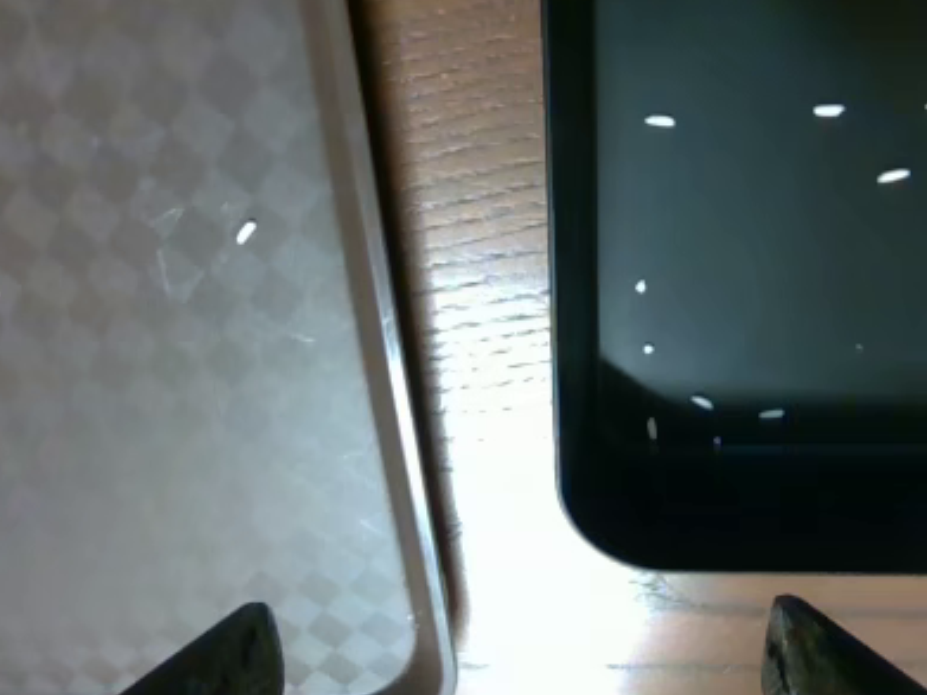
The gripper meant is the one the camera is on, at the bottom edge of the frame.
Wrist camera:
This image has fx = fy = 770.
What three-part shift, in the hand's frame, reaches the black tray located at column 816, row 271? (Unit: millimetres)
75 millimeters to the right, 19 millimeters up and 111 millimeters forward to reach the black tray located at column 816, row 271.

